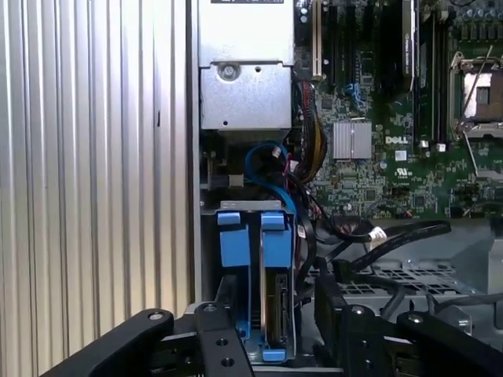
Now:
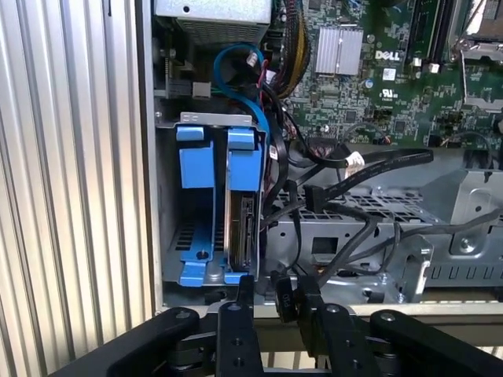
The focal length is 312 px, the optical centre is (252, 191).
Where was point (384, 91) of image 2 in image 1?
[399, 170]
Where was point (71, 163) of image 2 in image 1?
[119, 250]
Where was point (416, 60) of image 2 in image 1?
[423, 142]
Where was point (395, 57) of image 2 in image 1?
[404, 141]
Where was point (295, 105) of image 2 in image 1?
[317, 188]
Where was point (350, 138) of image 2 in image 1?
[372, 214]
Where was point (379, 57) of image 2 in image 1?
[389, 142]
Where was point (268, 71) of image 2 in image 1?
[291, 161]
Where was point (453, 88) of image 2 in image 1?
[464, 163]
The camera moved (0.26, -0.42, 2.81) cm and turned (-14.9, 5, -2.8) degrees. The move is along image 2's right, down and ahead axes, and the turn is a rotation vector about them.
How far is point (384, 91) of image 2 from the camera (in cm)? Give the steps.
In image 1: (399, 170)
Lens distortion: small
Corrected for the turn = (399, 170) rotated by (14.9, -5, 2.8) degrees = (376, 94)
Disparity in x = 376 - 384 = -8 px, too small to triangulate
Depth ~ 32.9 cm
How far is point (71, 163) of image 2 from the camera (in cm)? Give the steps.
In image 1: (119, 250)
Lens distortion: small
Corrected for the turn = (119, 250) rotated by (14.9, -5, 2.8) degrees = (87, 161)
Disparity in x = 87 - 71 = 16 px
Pixels from centre = 87 - 252 = -165 px
Depth = (focal length * move right - pixels from centre * move ahead) / disparity = (312 * 0.26 - (-165) * 2.81) / 16 = (81.12 - (-463.65)) / 16 = 544.77 / 16 = 34.0 cm
